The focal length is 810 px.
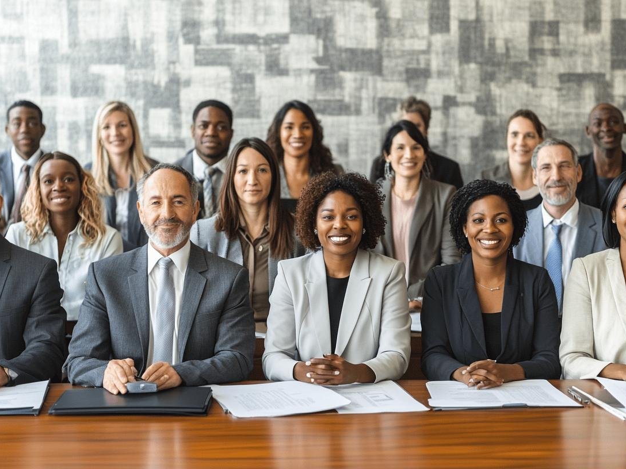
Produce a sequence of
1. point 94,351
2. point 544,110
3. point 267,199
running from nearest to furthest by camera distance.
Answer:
point 94,351 < point 267,199 < point 544,110

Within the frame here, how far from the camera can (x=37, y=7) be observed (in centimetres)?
712

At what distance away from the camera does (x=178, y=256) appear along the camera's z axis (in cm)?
310

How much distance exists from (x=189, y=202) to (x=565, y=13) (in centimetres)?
500

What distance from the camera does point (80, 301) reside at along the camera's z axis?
438 cm

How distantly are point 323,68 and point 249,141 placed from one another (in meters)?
2.97

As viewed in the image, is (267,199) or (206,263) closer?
(206,263)

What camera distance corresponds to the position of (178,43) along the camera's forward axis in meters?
7.10

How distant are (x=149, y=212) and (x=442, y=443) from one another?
152cm

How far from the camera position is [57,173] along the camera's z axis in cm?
450

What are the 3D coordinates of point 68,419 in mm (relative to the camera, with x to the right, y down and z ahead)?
(-707, 538, 2399)

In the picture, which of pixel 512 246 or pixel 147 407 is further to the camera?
pixel 512 246

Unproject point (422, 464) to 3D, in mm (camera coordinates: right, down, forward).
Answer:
(272, 575, 2020)

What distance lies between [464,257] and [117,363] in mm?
1514

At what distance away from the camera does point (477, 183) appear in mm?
3384

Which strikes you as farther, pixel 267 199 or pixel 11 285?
pixel 267 199

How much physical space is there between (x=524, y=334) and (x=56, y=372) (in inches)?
70.8

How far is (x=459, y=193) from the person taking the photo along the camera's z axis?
3421mm

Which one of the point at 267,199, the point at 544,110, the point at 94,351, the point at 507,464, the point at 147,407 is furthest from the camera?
the point at 544,110

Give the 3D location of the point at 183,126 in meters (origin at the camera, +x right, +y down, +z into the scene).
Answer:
(-1.13, -0.94, 7.17)

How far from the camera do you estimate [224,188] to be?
4.26 m

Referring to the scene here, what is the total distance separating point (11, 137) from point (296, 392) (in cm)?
409

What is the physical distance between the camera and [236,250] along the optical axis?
4.12 m
